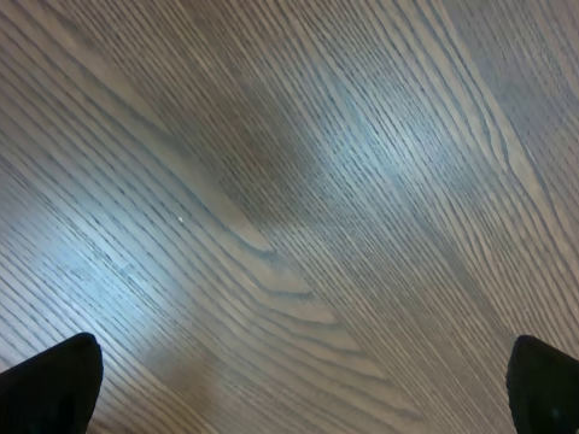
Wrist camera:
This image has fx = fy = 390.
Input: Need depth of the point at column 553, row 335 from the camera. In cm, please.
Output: 28.3
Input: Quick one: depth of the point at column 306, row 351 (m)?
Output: 0.273
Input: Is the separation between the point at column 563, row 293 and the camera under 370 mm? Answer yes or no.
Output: Yes.
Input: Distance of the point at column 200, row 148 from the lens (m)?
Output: 0.227
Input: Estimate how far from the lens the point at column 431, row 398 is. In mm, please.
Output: 293
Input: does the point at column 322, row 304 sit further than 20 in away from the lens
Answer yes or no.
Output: No.
